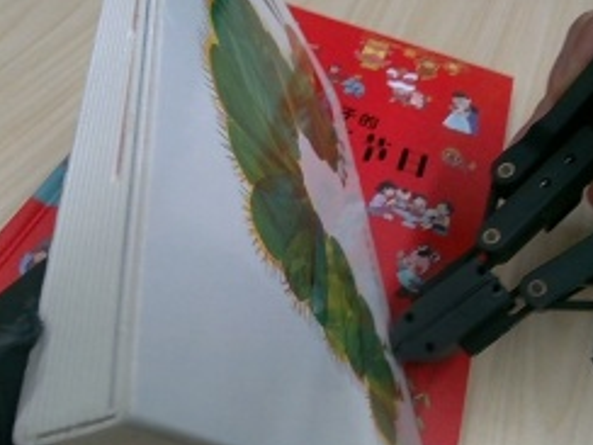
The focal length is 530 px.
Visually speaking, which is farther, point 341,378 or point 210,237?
point 341,378

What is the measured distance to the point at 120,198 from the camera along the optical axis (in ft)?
0.214

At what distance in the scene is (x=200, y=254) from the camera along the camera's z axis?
70mm

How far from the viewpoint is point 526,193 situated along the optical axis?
6.19 inches

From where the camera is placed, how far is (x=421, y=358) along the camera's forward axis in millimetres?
162

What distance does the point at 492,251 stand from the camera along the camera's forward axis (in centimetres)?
15.7

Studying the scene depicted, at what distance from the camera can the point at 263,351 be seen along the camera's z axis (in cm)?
7.6

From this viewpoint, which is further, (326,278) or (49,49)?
(49,49)

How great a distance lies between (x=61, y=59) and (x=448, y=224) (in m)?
0.205

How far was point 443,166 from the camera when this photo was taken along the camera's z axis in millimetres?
241

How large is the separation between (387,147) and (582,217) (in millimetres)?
99

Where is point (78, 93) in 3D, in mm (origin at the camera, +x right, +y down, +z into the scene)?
(-104, -62, 257)

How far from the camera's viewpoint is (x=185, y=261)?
6.6 centimetres

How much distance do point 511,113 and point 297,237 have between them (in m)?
0.222

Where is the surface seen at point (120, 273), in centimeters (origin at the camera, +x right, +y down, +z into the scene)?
(-1.9, 0.6, 5.9)

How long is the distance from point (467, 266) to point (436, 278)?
1.2 cm

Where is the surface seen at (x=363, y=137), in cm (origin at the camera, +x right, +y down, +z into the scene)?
(3.2, -4.0, 24.6)

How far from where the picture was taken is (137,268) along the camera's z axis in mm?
59

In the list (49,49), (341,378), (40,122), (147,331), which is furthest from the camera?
(49,49)

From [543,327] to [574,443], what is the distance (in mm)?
45

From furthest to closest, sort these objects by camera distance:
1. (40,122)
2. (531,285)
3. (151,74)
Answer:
(40,122)
(531,285)
(151,74)

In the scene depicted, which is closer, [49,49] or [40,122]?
[40,122]
